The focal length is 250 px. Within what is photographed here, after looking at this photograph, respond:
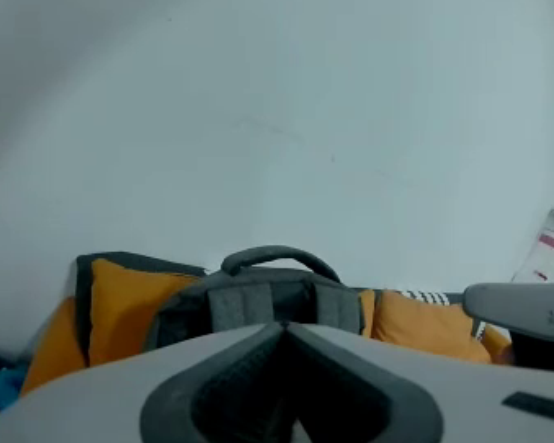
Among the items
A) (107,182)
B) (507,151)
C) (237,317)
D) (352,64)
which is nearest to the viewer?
(237,317)

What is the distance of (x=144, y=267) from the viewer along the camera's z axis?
39.6cm

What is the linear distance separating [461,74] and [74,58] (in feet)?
2.697

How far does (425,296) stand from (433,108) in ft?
1.976

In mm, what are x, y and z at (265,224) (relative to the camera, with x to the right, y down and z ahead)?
(-22, 7, 464)

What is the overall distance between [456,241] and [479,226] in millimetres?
156

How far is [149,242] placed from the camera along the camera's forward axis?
0.401 metres

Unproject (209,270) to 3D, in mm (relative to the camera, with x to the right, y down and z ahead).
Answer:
(-124, 92, 449)

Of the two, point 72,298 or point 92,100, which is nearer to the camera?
point 92,100

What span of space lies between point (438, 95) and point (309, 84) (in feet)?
1.166

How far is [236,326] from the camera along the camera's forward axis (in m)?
0.219

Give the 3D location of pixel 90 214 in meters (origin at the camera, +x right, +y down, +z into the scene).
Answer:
(-0.302, -0.006, 0.346)

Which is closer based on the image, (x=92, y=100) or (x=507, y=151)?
(x=92, y=100)

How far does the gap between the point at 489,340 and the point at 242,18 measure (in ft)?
5.152

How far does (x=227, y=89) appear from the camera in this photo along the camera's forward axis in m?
0.346

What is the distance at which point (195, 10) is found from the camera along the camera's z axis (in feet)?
0.918

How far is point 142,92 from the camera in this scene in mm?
307

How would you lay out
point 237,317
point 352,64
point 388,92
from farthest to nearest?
point 388,92
point 352,64
point 237,317

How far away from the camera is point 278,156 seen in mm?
419

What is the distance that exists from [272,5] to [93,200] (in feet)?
1.385

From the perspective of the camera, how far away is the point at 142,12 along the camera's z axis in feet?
0.842

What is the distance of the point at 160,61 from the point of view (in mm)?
297

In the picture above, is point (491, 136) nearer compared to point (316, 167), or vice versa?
point (316, 167)
